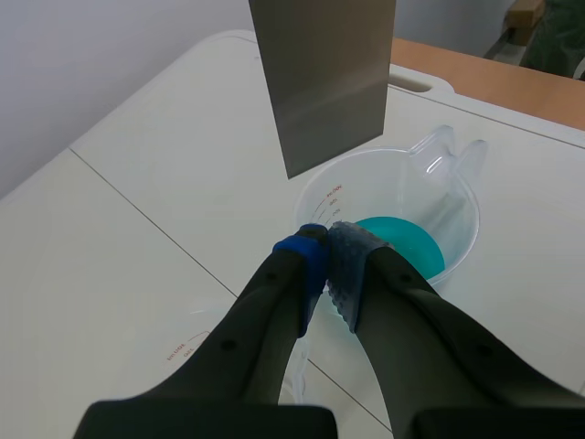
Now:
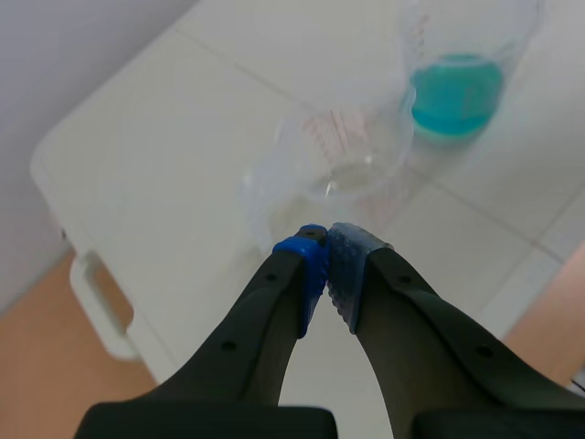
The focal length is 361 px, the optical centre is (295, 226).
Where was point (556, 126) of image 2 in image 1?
[520, 339]
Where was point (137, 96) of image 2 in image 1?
[23, 256]
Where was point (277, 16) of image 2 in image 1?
[193, 159]
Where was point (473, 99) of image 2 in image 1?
hidden
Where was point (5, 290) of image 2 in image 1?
out of view
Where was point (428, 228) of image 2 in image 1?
out of view
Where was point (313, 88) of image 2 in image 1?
[225, 260]
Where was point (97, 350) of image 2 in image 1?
out of view
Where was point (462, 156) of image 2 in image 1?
hidden
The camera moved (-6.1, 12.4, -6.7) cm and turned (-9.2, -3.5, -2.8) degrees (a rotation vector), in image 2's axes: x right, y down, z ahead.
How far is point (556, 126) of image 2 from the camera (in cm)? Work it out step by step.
Same point in image 1: (520, 339)
Lens distortion: small
Without the rotation = (520, 339) rotated by (9.2, 3.5, 2.8) degrees = (538, 292)
Parallax in y = 292 − 126 = 166 px
Pixels from centre = 292 − 226 = 66 px
Depth = (focal length × move down − pixels from centre × move ahead) ÷ parallax = (361 × 12.4 − 66 × (-6.7)) ÷ 166 = (4476.4 − (-442.2)) ÷ 166 = 4918.6 ÷ 166 = 29.6 cm
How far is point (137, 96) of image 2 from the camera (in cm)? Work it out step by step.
Same point in image 1: (23, 256)
Lens distortion: small
Without the rotation = (23, 256) rotated by (9.2, 3.5, 2.8) degrees = (56, 186)
Parallax in y = 186 − 96 = 90 px
Pixels from centre = 186 − 226 = -40 px
Depth = (focal length × move down − pixels from centre × move ahead) ÷ parallax = (361 × 12.4 − (-40) × (-6.7)) ÷ 90 = (4476.4 − 268) ÷ 90 = 4208.4 ÷ 90 = 46.8 cm
